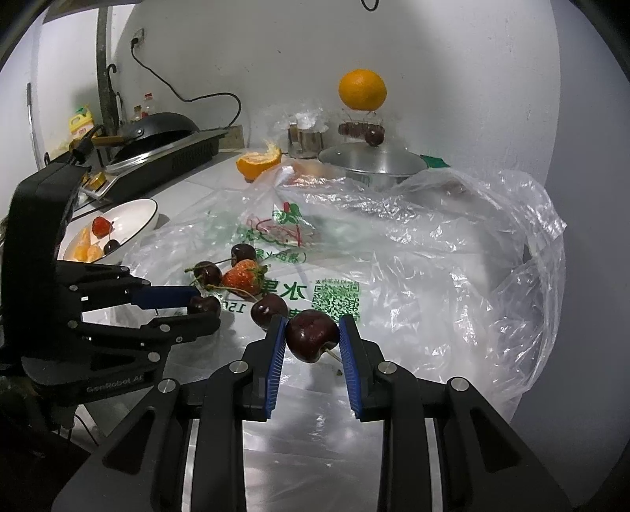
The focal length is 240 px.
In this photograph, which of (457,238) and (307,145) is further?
(307,145)

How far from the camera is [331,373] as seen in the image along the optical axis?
6.12 inches

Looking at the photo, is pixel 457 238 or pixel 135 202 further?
pixel 135 202

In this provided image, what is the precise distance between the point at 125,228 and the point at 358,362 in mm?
415

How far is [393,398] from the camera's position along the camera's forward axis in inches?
2.48

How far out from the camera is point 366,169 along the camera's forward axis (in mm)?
358

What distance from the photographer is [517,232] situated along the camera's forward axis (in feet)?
0.315

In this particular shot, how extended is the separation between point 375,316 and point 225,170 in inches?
19.18

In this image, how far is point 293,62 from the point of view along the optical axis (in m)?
0.490

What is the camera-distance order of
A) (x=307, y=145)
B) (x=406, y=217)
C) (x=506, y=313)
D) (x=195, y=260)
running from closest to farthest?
(x=506, y=313), (x=406, y=217), (x=195, y=260), (x=307, y=145)

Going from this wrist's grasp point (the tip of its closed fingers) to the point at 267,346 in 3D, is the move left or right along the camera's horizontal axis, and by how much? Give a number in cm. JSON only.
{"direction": "left", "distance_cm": 1.9}

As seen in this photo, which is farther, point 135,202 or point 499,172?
point 135,202

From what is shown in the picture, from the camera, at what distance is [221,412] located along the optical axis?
5.6 cm

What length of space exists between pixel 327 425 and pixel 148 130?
2.435ft

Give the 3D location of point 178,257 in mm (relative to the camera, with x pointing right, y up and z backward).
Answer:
(-132, 0, -217)

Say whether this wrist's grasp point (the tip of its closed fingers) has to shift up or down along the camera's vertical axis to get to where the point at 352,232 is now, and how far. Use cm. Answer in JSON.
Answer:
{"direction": "up", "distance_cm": 5.9}

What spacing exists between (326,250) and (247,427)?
169 millimetres

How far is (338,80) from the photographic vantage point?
48.8cm

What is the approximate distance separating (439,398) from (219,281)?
0.658ft

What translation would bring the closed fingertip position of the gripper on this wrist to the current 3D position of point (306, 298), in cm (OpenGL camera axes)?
(-0.5, 0.0, -8.4)

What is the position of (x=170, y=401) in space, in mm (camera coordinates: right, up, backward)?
(-44, -45, -57)

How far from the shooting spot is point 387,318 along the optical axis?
18.0 cm

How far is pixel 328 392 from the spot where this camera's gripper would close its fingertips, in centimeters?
5.7

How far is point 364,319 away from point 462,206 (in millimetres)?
116

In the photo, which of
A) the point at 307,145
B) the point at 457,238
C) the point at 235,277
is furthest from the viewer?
the point at 307,145

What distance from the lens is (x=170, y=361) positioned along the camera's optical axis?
0.520ft

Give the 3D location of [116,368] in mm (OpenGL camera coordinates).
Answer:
(-93, -53, -79)
